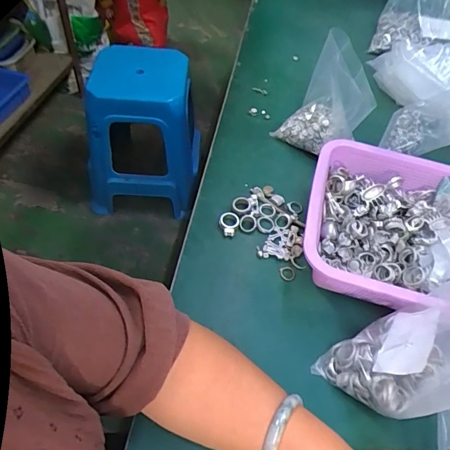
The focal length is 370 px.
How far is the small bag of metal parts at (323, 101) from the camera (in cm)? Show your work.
Edges: (346, 34), (283, 142)
Real size ≈ 18.7 cm
Apparent size = √((346 − 283)² + (142 − 34)²) = 125 px
Depth = focal length × real size / apparent size = 370 × 18.7 / 125 = 55.4 cm
